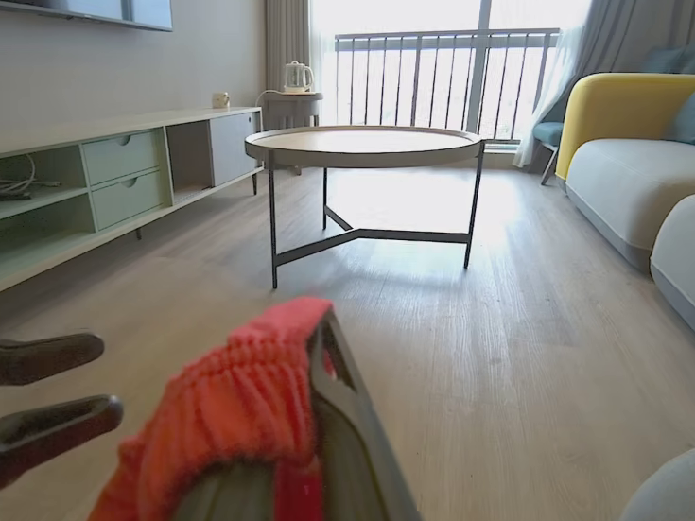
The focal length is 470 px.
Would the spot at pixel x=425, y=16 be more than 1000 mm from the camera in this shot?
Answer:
yep
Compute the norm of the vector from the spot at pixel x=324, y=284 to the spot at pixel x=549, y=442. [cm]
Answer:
I'd say 82 cm.
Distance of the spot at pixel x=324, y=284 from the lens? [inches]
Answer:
Depth: 61 in.
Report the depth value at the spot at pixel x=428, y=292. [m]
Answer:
1.52 m, roughly.
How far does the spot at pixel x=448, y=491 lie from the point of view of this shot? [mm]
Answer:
Roughly 810 mm from the viewpoint.
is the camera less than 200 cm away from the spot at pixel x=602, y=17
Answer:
nope
